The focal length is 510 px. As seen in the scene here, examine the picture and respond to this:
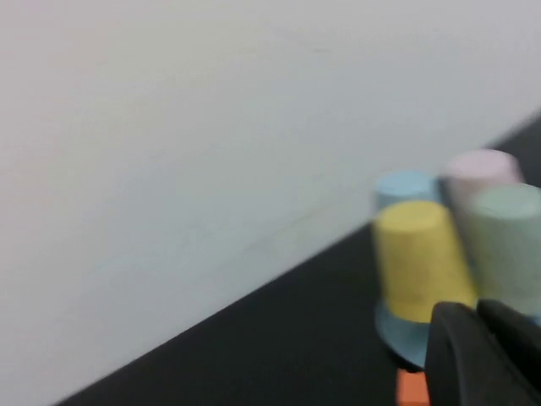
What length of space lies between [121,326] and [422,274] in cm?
32.9

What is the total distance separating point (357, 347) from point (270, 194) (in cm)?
21.6

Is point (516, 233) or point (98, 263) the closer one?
point (516, 233)

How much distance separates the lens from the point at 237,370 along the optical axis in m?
0.519

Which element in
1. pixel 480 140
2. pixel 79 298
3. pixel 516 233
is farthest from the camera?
pixel 480 140

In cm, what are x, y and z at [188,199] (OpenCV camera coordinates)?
(-9.3, -1.0, 56.9)

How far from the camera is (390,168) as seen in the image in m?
0.734

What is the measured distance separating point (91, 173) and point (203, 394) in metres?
0.240

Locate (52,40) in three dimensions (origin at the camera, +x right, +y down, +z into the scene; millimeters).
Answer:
(-200, -153, 472)

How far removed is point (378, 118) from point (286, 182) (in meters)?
0.169

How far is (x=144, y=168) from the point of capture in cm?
53.5

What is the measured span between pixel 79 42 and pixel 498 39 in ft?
2.080

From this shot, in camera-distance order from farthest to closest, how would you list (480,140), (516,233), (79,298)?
(480,140)
(79,298)
(516,233)

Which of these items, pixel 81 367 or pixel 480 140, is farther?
pixel 480 140

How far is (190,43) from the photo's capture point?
53.9 centimetres

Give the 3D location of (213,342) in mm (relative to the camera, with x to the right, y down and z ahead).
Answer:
(-65, 150, 571)

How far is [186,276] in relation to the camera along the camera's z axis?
0.586 meters

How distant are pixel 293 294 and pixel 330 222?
0.406ft

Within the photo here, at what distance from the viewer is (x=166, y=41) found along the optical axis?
0.525 meters

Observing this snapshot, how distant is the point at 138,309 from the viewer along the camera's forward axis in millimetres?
560

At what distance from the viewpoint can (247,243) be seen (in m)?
0.623

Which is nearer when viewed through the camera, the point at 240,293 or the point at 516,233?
the point at 516,233

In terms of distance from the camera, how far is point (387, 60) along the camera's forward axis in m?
0.693
